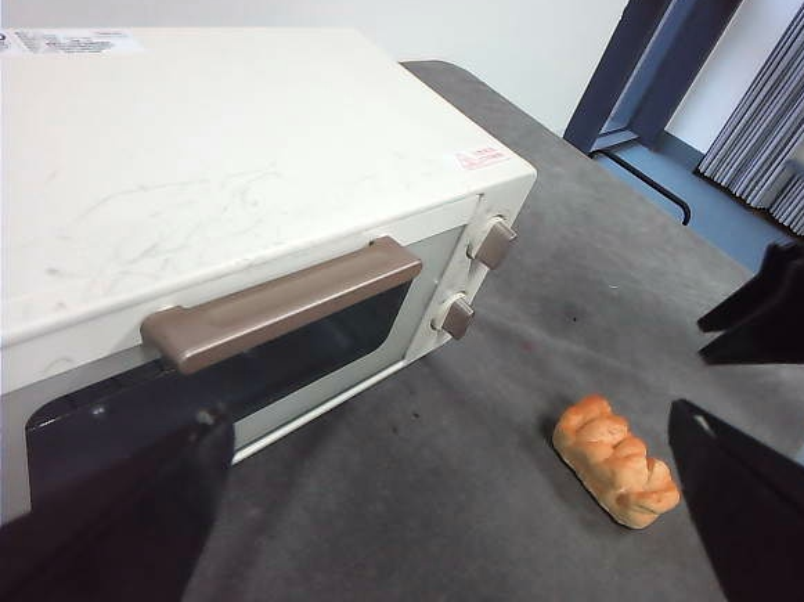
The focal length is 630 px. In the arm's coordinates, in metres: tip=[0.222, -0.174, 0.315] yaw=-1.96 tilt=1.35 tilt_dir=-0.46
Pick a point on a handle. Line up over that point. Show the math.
Handle: pixel (195, 338)
Spot straight below the gripper: below the image
Gap right in the image ≈ -0.078 m
Gap up in the image ≈ 0.100 m
Image right, in the arm's axes = (cos(yaw), sin(yaw)) = (cos(-1.96), sin(-1.96)) = (-0.379, -0.925)
Image up, in the arm's axes = (-sin(yaw), cos(yaw)) = (0.925, -0.379)
Move = gap right × image right + gap up × image up = -0.078 × (-0.379, -0.925) + 0.100 × (0.925, -0.379) = (0.122, 0.034) m
Target = tip + move = (0.222, -0.174) + (0.122, 0.034) = (0.344, -0.140) m
Distance to move = √(0.122² + 0.034²) = 0.127 m
Lined up before the move (within 0.02 m)? 0.127 ≥ 0.02, so no
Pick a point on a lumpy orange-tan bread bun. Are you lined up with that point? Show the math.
Lumpy orange-tan bread bun: pixel (631, 483)
Spot straight below the gripper: below the image
Gap right in the image ≈ 0.212 m
Gap up in the image ≈ 0.214 m
Image right, in the arm's axes = (cos(yaw), sin(yaw)) = (cos(-1.96), sin(-1.96)) = (-0.379, -0.925)
Image up, in the arm's axes = (-sin(yaw), cos(yaw)) = (0.925, -0.379)
Move = gap right × image right + gap up × image up = 0.212 × (-0.379, -0.925) + 0.214 × (0.925, -0.379) = (0.118, -0.277) m
Target = tip + move = (0.222, -0.174) + (0.118, -0.277) = (0.340, -0.451) m
Distance to move = √(0.118² + (-0.277)²) = 0.301 m
Lined up (within 0.02 m)? 0.301 ≥ 0.02, so no
